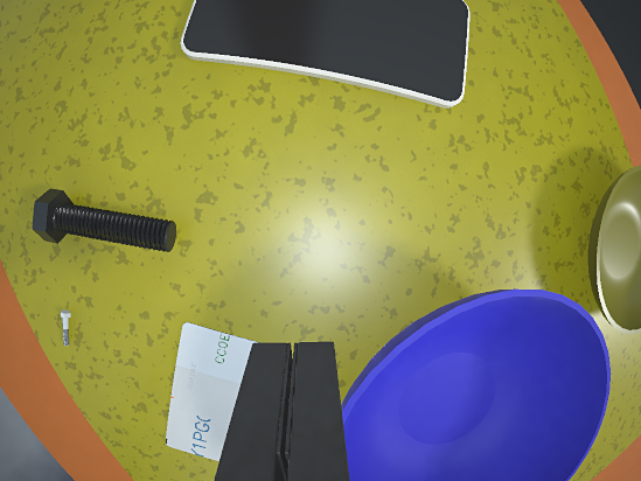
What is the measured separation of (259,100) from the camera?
0.176 meters

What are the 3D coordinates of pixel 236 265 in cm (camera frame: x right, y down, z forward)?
(-4.3, 1.3, 18.1)

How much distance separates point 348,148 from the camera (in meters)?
0.181

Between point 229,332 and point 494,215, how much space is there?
15.9cm

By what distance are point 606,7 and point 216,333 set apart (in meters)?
0.610

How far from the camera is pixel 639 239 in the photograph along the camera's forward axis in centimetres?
19.7

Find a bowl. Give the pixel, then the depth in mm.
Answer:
[476, 410], 195 mm

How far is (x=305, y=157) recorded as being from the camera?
0.590 ft

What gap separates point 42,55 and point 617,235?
399 millimetres

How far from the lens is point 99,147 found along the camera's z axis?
171mm

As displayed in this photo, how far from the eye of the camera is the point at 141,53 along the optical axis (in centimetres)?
16.8

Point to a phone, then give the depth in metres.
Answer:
(332, 26), 0.167 metres

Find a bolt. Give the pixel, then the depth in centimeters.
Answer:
(98,223), 15.6 centimeters

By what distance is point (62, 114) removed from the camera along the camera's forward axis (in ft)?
0.547

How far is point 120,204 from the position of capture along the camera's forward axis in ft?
0.571

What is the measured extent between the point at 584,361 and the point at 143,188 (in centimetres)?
25.7

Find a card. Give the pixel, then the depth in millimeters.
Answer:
[204, 389], 184 millimeters

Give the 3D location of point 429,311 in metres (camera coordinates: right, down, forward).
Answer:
(0.059, 0.039, 0.191)
